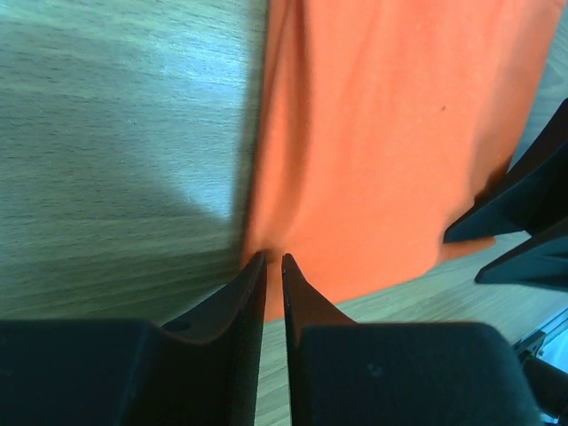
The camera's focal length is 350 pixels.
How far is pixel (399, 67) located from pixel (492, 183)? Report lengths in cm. Approximately 14.8 cm.
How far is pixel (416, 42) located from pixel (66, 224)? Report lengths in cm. Approximately 17.4 cm.
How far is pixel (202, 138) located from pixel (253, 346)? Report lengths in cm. Approximately 7.3 cm.
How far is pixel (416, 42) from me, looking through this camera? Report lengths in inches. Close to 6.8 in.
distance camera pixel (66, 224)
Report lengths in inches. Estimated at 4.1 in.
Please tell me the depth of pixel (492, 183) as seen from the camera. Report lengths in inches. The camera is 10.4 in from pixel (492, 183).
